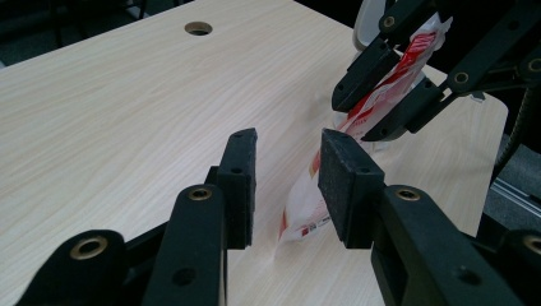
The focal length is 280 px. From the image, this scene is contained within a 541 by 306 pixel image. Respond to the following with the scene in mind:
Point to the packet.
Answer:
(304, 204)

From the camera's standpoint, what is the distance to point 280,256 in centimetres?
26.8

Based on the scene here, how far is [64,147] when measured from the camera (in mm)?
307

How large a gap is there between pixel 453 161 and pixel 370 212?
376mm

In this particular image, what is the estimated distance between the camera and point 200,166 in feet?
1.043

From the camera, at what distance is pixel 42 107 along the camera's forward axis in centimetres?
33.6

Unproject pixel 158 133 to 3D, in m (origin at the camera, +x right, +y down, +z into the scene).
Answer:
(-0.136, -0.024, 0.338)

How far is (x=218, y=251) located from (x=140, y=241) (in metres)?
0.024

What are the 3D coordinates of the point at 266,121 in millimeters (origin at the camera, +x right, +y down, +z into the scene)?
(-6, -43, 377)

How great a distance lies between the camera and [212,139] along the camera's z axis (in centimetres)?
34.5

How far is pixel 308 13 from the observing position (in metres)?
0.596

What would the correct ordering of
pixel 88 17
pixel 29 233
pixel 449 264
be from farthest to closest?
pixel 88 17 > pixel 29 233 > pixel 449 264

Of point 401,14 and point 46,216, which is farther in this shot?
point 46,216

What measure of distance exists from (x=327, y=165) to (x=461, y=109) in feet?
1.559

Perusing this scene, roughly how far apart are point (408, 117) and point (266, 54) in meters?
0.386

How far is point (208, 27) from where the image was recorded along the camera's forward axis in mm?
510

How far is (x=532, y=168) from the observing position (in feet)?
4.233

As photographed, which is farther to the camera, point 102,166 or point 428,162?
point 428,162
